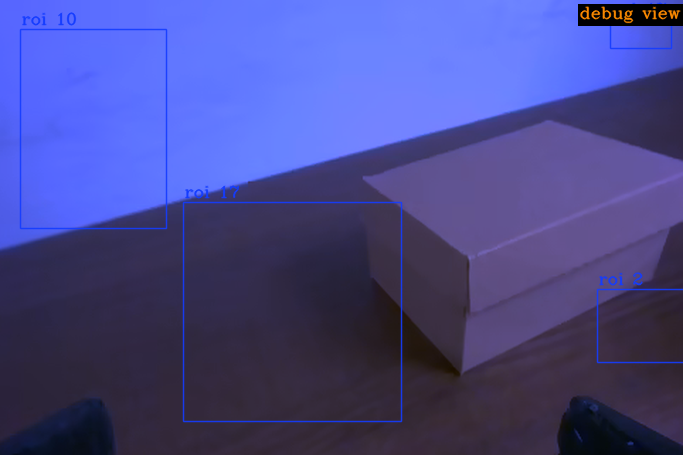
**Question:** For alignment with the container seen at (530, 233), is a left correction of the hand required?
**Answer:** Nope.

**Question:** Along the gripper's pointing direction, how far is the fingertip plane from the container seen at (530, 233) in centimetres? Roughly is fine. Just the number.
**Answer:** 18

